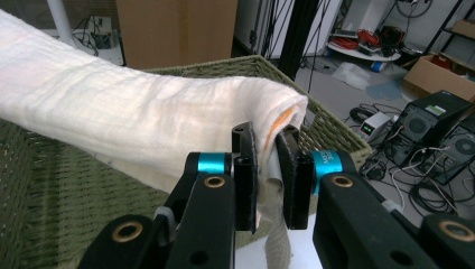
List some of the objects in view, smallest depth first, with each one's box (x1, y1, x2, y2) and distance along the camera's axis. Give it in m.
green woven basket: [0, 56, 371, 269], 0.309 m
black cable: [409, 182, 457, 214], 1.220 m
black cable: [358, 150, 386, 180], 1.366 m
white power adapter: [358, 112, 391, 141], 1.421 m
cardboard box: [117, 0, 238, 68], 1.443 m
cardboard box: [403, 55, 475, 102], 2.002 m
black cable: [73, 15, 99, 56], 2.005 m

